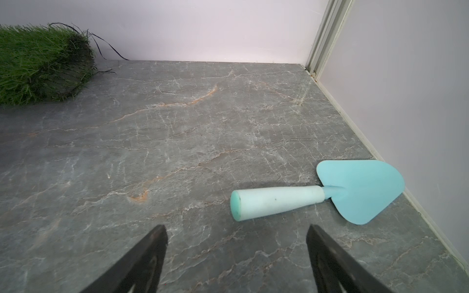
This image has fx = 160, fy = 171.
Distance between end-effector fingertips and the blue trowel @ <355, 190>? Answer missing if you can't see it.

About 16.5 cm from the blue trowel @ <355, 190>.

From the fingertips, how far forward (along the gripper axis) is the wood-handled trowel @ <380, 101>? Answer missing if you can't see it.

missing

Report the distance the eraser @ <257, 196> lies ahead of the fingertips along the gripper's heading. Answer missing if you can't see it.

missing

